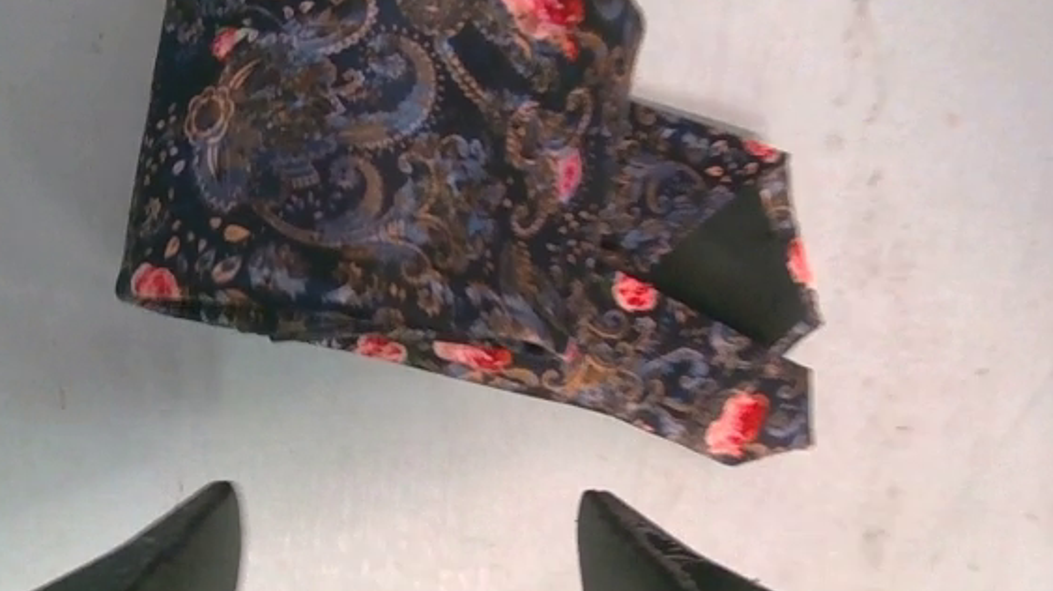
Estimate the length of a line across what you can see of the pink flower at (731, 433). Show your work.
Real span: about 1.9 cm
Endpoints: (718, 455), (757, 395)
Span in pixels = sqrt((757 - 718)^2 + (455 - 395)^2) = 72 px
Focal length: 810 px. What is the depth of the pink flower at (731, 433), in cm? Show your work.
Distance = focal length * real span / span in pixels = 810 * 1.9 / 72 = 21.4 cm
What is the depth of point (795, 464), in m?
0.247
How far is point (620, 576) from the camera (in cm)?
11.9
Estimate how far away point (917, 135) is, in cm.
24.3
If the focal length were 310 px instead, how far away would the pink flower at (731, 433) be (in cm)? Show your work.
Distance = focal length * real span / span in pixels = 310 * 1.9 / 72 = 8.2 cm
